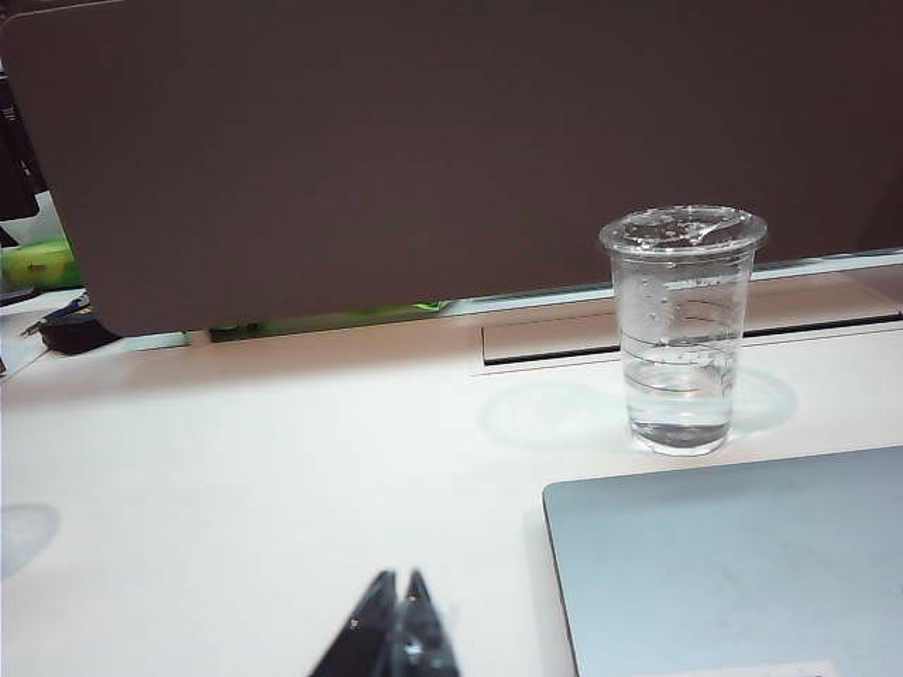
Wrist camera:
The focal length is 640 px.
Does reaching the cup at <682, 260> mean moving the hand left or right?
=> right
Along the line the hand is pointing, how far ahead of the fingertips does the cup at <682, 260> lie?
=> 10.6 inches
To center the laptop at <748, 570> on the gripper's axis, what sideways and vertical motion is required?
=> right 5.5 inches and down 6.2 inches
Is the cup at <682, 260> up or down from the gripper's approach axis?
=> down
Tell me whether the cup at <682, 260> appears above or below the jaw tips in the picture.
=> above
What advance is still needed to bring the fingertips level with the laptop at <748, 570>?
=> 5.7 inches
